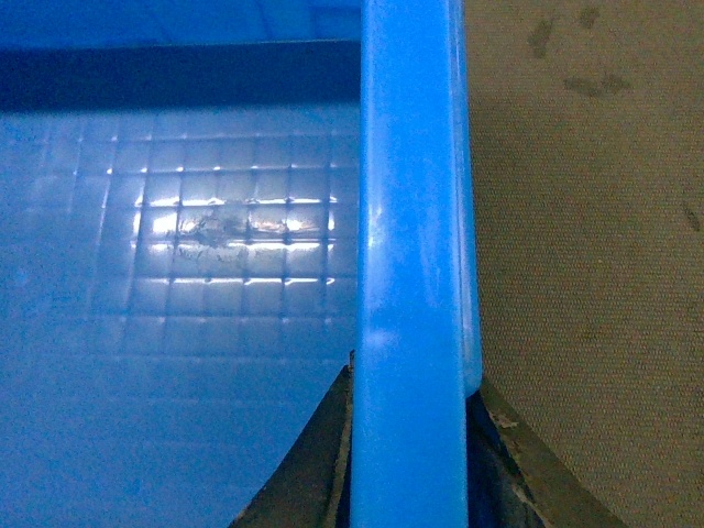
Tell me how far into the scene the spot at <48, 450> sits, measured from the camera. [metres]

0.219 m

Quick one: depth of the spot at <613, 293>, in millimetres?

231 mm

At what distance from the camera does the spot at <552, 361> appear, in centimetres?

22.4 cm

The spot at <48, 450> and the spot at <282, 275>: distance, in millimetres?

145 mm

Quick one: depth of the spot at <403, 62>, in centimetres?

7.4 cm

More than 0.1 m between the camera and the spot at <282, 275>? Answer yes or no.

yes

